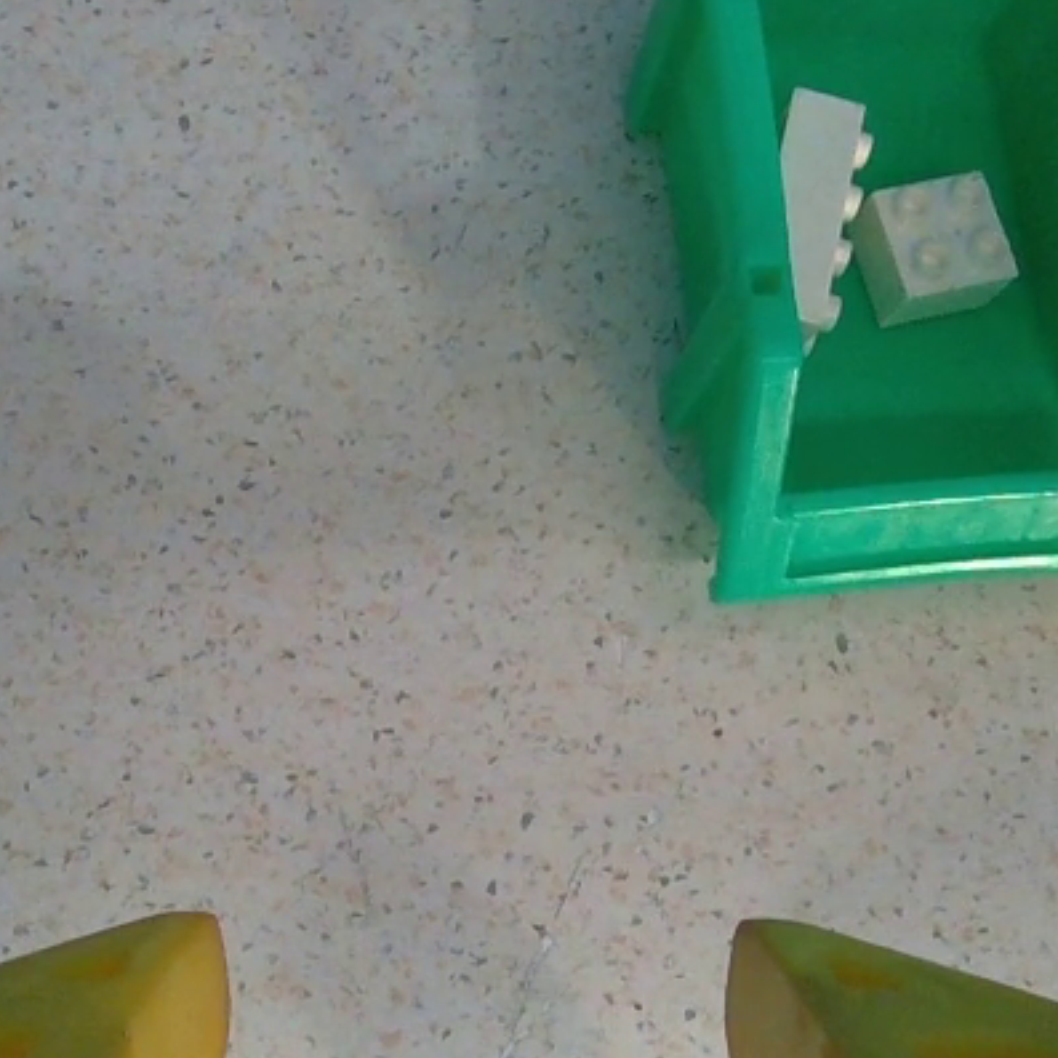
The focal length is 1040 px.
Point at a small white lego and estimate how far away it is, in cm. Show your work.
Location: (931, 246)
Edge pixels: (919, 184), (947, 312)
Apparent span = √((947 − 919)² + (312 − 184)²) = 131 px
Real span ≈ 3.4 cm
Depth = focal length × real span / apparent span = 1040 × 3.4 / 131 = 27.0 cm
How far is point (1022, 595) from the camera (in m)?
0.277
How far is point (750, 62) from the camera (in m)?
0.217
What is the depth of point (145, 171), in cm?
29.2
